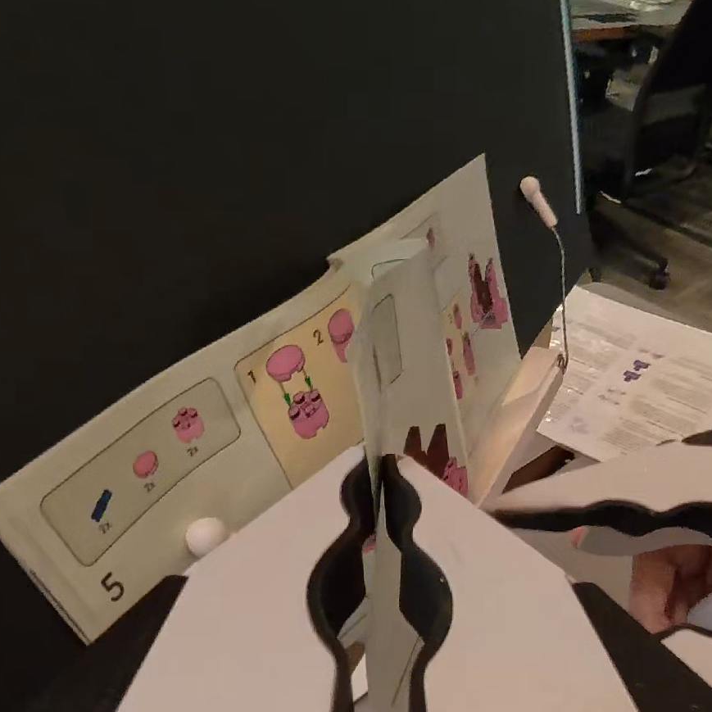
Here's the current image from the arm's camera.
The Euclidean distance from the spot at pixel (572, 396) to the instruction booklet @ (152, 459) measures 50.2cm.
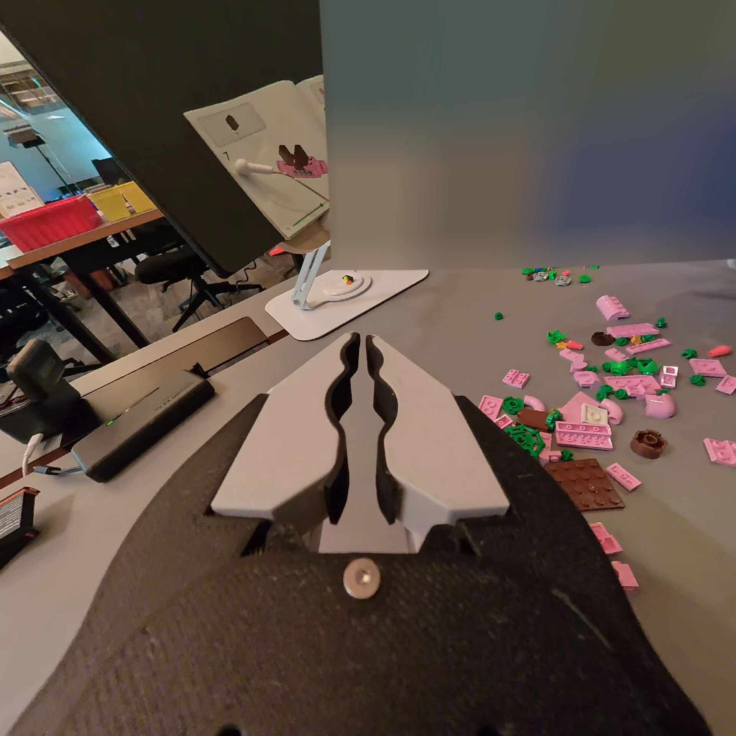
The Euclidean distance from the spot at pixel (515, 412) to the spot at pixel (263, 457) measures 22.2cm.
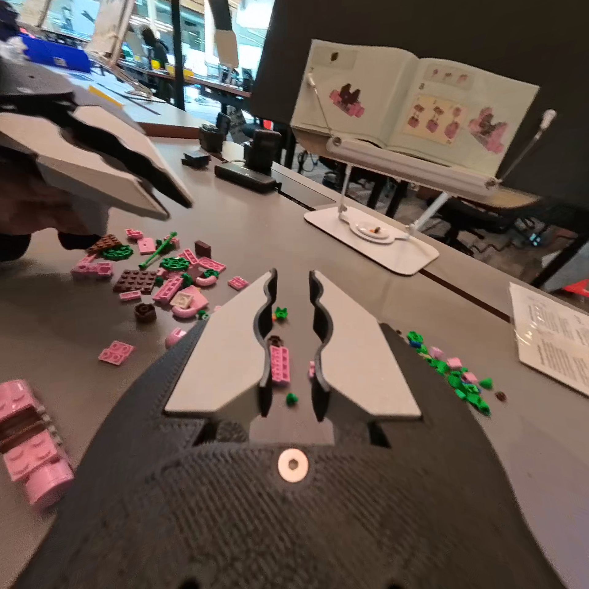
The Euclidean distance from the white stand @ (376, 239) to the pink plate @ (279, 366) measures 32.4cm.
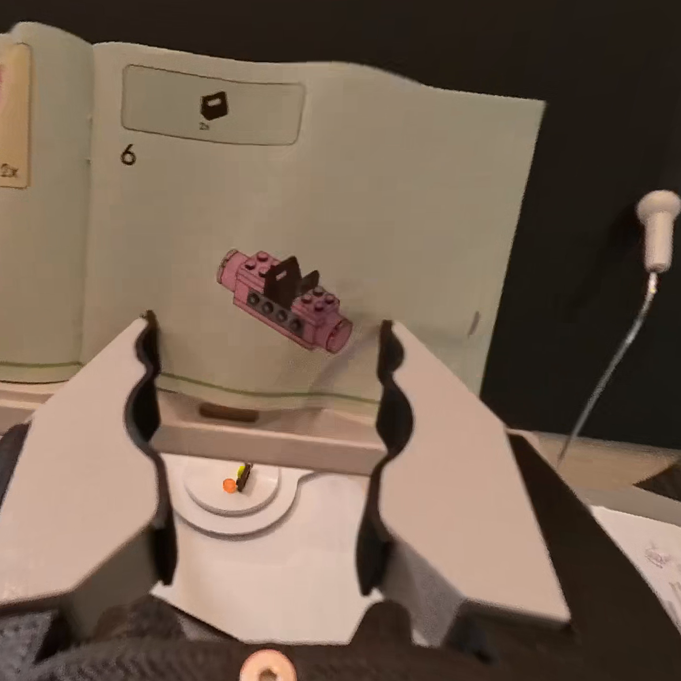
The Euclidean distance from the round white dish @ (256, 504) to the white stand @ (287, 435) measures 15.2cm.
